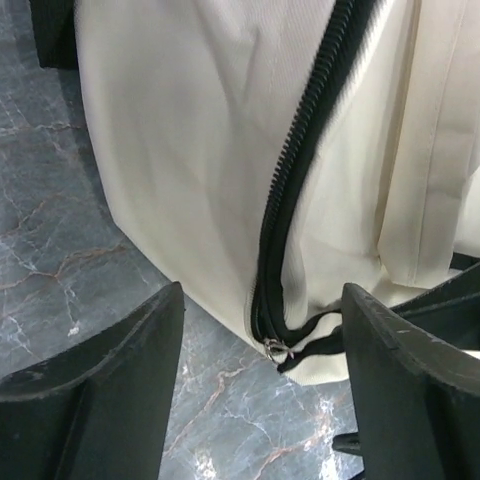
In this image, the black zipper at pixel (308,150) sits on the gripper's right.
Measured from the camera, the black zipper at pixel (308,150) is eleven centimetres away.
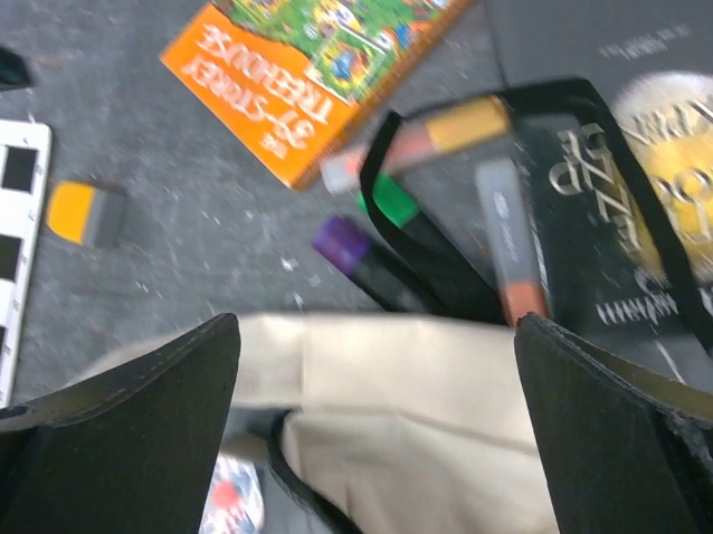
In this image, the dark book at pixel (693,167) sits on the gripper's right.
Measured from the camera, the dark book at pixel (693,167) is twenty-five centimetres away.
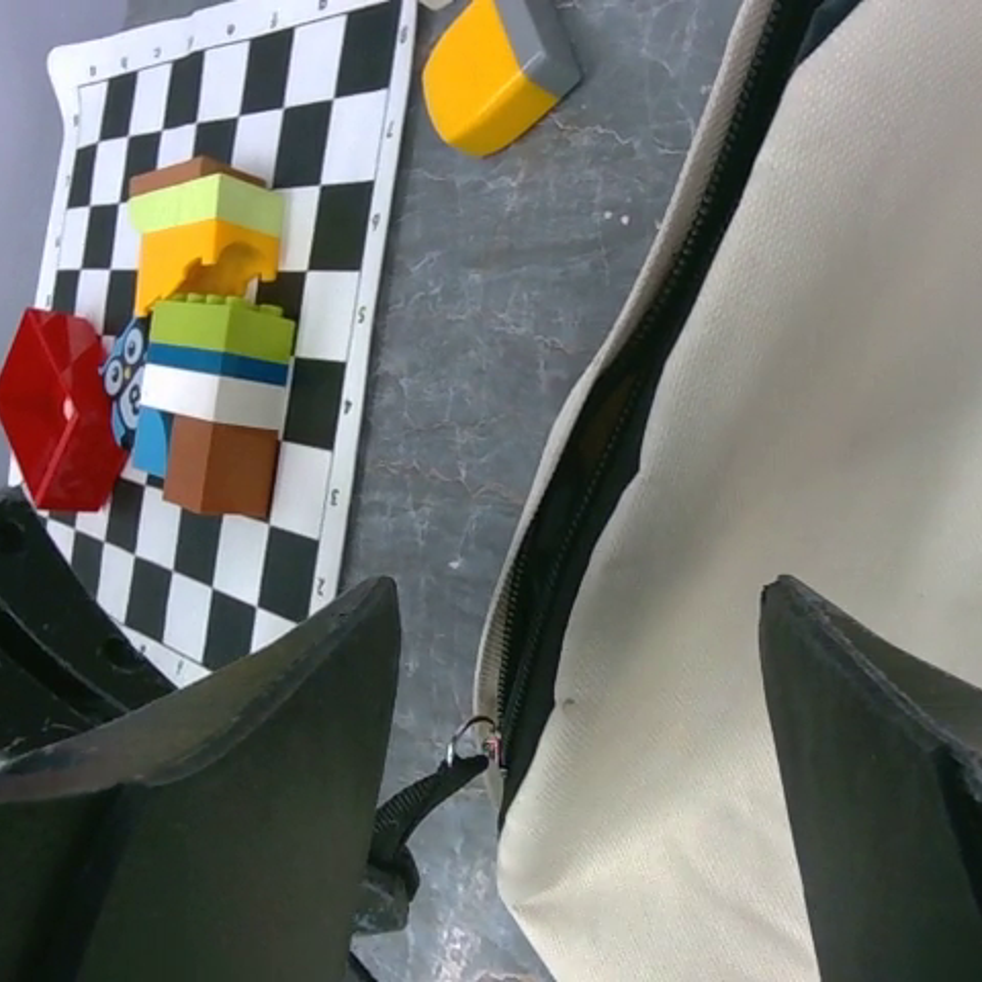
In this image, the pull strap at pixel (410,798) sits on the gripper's left.
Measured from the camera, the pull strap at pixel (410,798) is twenty centimetres away.
